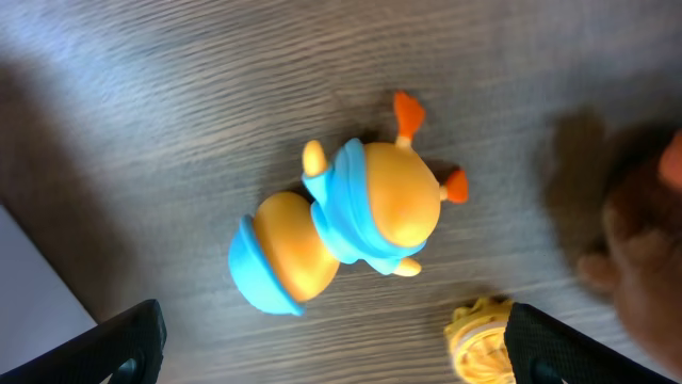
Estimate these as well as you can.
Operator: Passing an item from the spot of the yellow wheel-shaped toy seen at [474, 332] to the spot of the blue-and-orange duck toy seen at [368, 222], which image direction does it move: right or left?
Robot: left
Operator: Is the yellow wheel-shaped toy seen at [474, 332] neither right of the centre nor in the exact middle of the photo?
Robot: no
